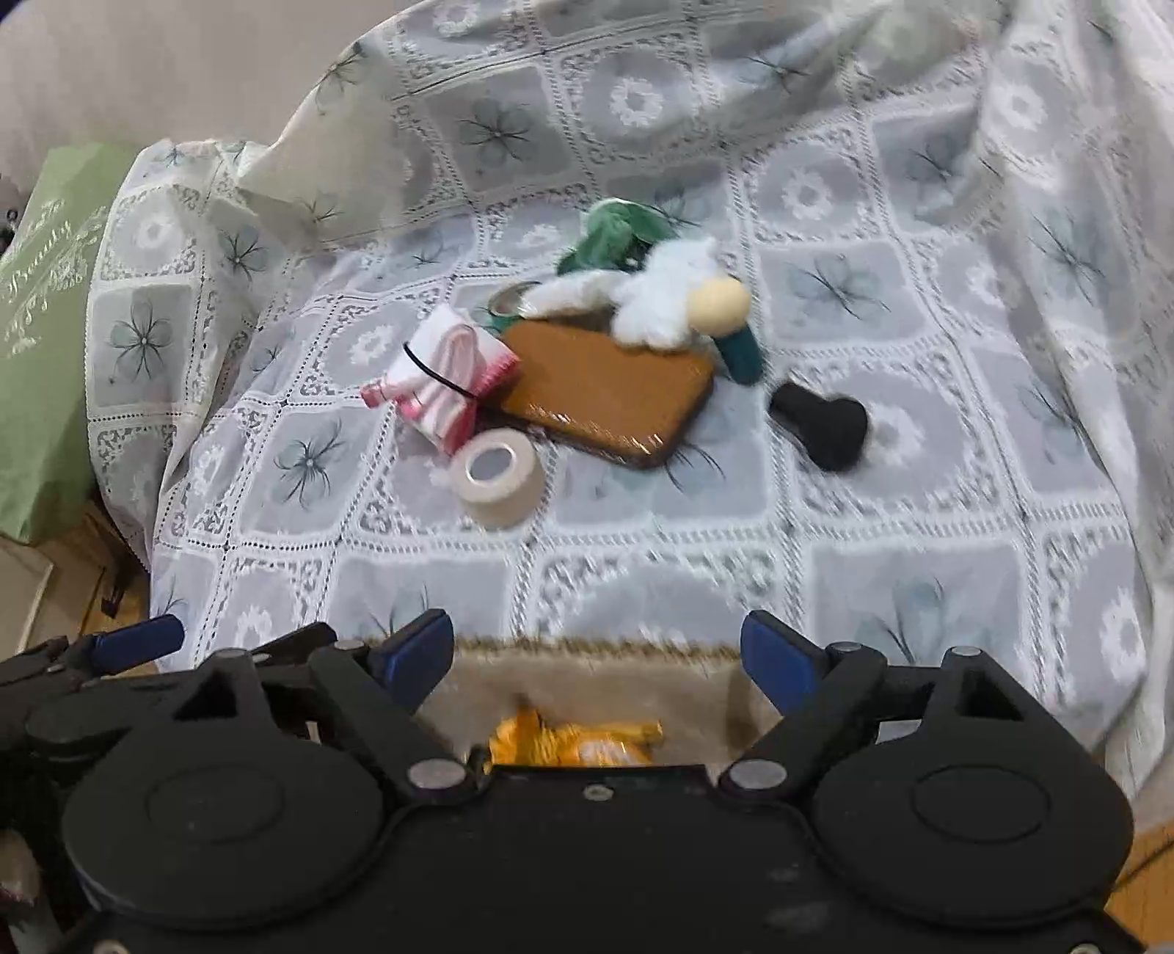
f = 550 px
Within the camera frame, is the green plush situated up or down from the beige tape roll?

up

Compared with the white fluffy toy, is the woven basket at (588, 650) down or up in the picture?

down

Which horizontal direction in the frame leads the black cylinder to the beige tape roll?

left

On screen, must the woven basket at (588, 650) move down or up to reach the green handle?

up

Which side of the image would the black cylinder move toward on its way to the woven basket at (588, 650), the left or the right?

left

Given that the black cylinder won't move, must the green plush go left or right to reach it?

right

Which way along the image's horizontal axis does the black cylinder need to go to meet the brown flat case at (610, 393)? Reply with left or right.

left

